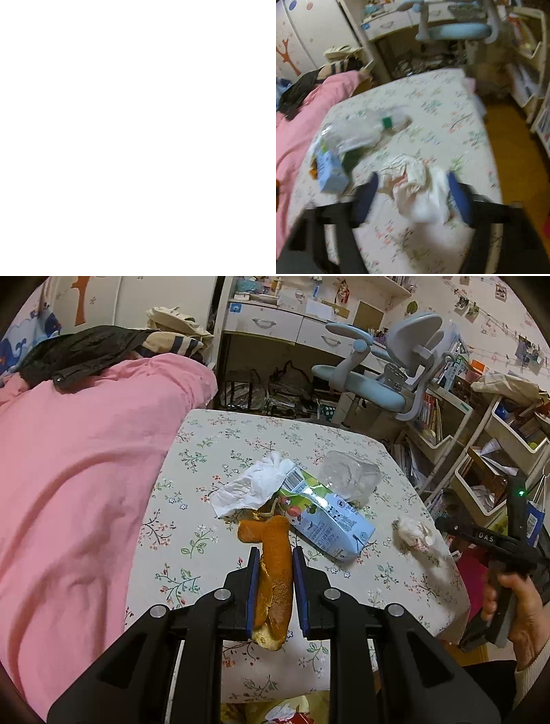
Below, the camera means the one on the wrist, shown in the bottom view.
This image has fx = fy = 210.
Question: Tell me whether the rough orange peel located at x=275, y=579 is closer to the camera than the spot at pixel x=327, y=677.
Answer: Yes.

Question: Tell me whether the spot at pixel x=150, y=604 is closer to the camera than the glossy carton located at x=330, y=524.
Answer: Yes.

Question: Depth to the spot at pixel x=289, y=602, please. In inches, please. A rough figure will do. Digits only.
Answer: 4

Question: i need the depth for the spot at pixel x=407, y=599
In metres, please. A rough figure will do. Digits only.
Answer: 0.22

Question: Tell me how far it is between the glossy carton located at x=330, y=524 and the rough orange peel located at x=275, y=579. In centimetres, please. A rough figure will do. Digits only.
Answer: 15

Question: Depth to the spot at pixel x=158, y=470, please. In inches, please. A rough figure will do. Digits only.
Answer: 11

